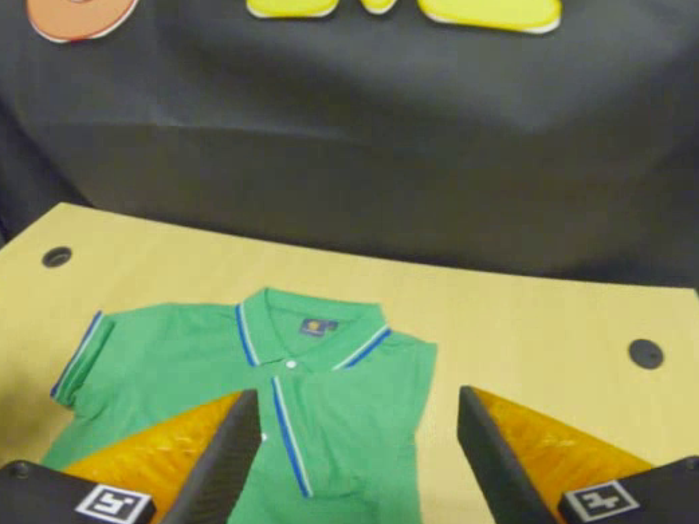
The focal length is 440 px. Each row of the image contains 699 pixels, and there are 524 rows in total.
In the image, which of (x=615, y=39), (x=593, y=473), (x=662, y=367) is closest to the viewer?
(x=593, y=473)

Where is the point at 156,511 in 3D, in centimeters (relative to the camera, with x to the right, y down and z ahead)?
(-4.3, 6.6, 7.5)

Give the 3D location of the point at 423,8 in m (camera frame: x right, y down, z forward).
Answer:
(0.078, -0.298, 0.374)

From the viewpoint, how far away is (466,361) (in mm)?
456

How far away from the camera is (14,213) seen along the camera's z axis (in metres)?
0.748

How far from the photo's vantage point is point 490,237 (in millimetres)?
556

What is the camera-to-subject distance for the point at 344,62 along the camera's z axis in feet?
1.418

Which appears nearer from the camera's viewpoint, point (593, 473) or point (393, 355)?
point (593, 473)

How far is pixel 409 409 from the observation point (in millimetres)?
403

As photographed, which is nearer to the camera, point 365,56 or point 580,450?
point 580,450

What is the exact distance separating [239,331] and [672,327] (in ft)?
1.866

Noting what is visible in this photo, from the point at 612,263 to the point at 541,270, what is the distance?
110 mm

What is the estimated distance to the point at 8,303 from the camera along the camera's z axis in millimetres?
473

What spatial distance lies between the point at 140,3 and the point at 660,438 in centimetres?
86.4

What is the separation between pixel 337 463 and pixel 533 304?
33.5 centimetres

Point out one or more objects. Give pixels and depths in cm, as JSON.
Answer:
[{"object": "small dark brand tag", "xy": [310, 327], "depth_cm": 49.9}, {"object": "green shirt", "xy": [310, 469], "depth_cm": 34.0}]

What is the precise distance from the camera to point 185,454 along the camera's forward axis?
10.5cm

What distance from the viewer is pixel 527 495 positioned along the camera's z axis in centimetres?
8.3
